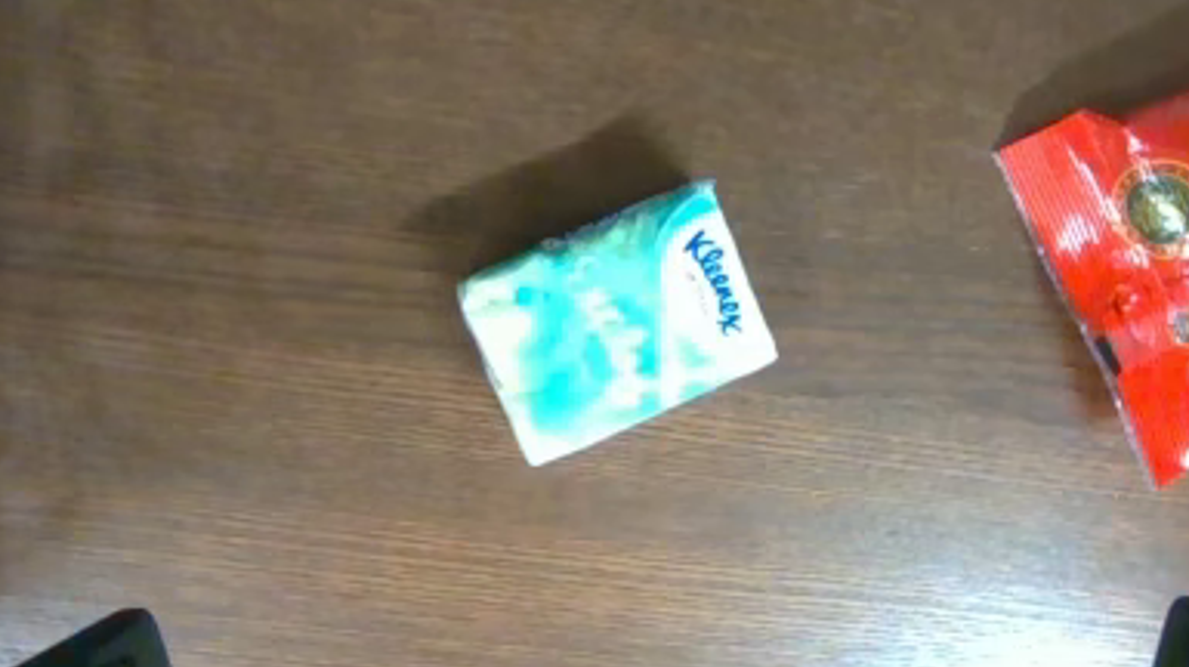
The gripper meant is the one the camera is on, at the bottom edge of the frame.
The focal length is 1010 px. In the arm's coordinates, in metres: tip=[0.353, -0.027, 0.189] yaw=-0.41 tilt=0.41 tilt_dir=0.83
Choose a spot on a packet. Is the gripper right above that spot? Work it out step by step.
Packet: pixel (616, 319)
Where the gripper would land: (573, 393)
Error right in the picture ~ 0.010 m
Error up in the picture ~ 0.019 m
Picture right, in the arm's axes = (cos(yaw), sin(yaw)) = (cos(-0.41), sin(-0.41)) = (0.917, -0.399)
Picture up, in the arm's axes = (-sin(yaw), cos(yaw)) = (0.399, 0.917)
Move = error right * picture right + error up * picture up = 0.010 * (0.917, -0.399) + 0.019 * (0.399, 0.917) = (0.017, 0.013) m
Goal = tip + move = (0.353, -0.027) + (0.017, 0.013) = (0.370, -0.014) m
Distance to move = sqrt(0.017**2 + 0.013**2) = 0.021 m
Lined up (within 0.02 m)? 0.021 >= 0.02, so no
